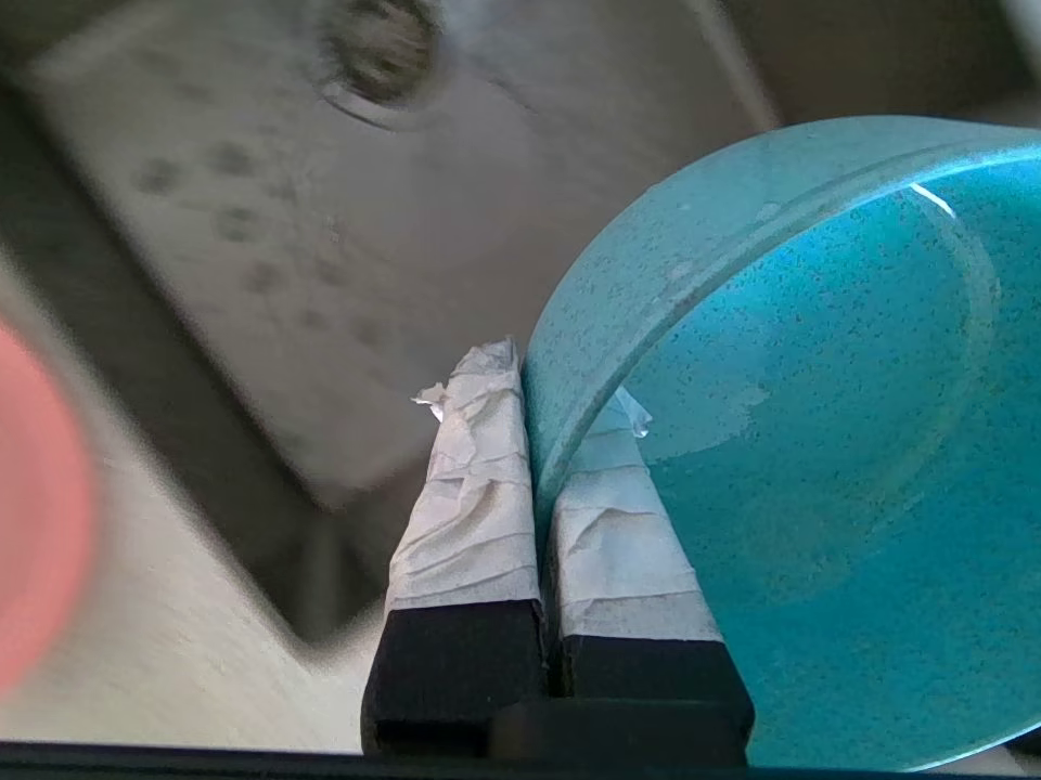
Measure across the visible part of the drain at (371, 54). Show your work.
True size ≈ 8.2 cm
Edge pixels: (325, 54), (435, 54)
Apparent size = 435 - 325 = 110 px
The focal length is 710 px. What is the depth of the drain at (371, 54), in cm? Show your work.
Distance from the camera = focal length × true size / apparent size = 710 × 8.2 / 110 = 52.9 cm
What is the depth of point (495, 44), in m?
0.538
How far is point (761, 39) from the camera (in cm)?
53.0
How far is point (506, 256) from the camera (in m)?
0.560
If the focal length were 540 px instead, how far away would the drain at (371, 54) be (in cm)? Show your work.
Distance from the camera = focal length × true size / apparent size = 540 × 8.2 / 110 = 40.3 cm
